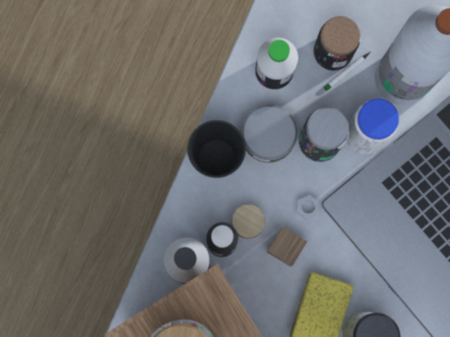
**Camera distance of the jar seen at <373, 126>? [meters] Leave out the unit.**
1.36

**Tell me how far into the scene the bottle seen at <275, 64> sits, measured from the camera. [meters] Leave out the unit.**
1.39

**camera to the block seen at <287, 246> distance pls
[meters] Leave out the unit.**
1.43

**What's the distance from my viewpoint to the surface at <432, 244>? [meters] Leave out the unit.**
1.46

